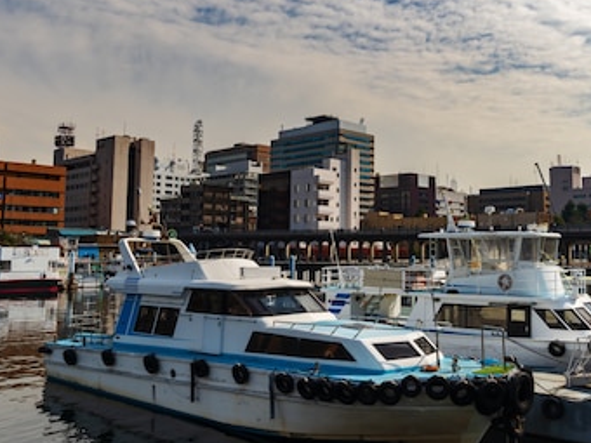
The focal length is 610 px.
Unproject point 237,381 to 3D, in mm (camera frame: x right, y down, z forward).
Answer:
(-1432, 4082, 15950)

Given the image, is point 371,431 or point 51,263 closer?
point 371,431

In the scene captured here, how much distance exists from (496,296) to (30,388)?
16777 millimetres

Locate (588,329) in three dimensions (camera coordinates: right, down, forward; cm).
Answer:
(985, 365, 1969)

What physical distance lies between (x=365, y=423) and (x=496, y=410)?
3.00m

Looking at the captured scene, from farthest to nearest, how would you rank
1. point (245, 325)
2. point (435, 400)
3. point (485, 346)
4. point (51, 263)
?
point (51, 263), point (485, 346), point (245, 325), point (435, 400)

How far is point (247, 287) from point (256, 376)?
8.71ft

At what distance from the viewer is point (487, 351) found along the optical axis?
2006 centimetres

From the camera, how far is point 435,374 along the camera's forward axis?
14050 millimetres

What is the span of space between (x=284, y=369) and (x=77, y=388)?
30.1ft

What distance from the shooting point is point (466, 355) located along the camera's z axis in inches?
795

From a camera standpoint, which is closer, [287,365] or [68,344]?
[287,365]

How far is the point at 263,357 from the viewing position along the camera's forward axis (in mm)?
16326

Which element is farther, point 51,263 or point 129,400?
point 51,263

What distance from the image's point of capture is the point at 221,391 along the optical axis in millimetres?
16429

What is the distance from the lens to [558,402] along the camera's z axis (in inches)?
612

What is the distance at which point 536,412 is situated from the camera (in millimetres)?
15801

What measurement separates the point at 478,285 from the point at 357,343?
853 cm

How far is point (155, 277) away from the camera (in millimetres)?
19867

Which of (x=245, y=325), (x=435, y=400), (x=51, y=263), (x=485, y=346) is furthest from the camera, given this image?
(x=51, y=263)

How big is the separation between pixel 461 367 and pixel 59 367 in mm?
13927

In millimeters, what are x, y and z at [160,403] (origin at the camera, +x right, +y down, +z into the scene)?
(-3815, 5265, 18300)

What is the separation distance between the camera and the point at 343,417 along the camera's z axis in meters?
14.4
